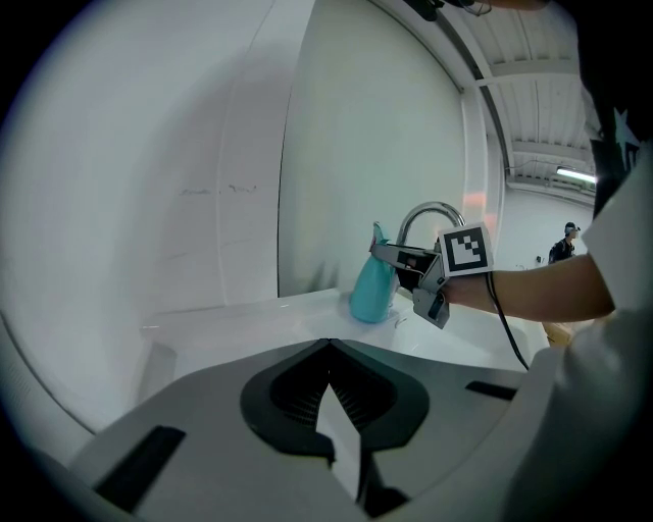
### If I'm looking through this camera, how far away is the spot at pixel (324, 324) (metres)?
approximately 0.296 m

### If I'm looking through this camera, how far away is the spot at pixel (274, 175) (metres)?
approximately 0.226 m

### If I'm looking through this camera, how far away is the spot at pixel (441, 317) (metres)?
approximately 0.208 m

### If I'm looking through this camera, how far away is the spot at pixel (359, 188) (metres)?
approximately 0.494 m

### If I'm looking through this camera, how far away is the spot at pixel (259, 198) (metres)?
approximately 0.226 m

